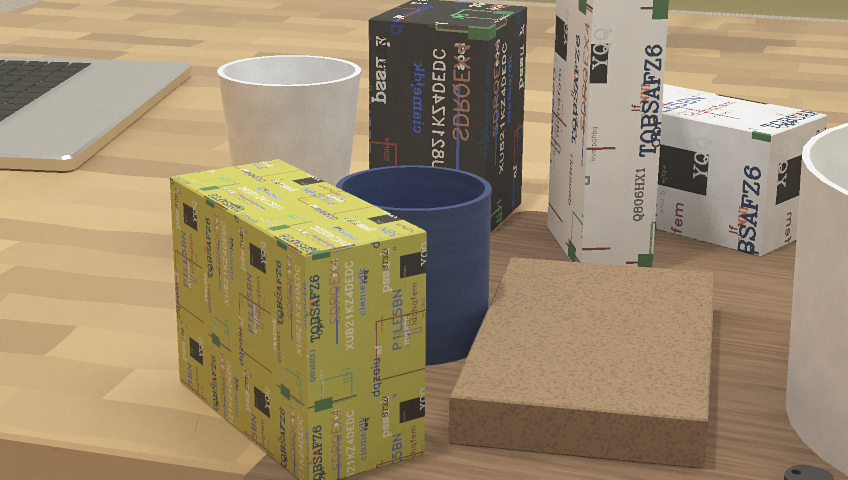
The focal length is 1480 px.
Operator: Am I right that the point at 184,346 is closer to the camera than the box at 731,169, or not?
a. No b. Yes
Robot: b.
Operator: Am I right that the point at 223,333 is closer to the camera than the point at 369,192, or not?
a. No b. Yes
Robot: b.
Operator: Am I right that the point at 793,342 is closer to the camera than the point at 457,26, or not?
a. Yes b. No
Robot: a.
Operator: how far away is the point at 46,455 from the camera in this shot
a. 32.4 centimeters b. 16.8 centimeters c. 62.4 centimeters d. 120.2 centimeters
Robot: c.
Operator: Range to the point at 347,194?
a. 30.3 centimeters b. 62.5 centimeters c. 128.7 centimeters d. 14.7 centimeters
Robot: b.
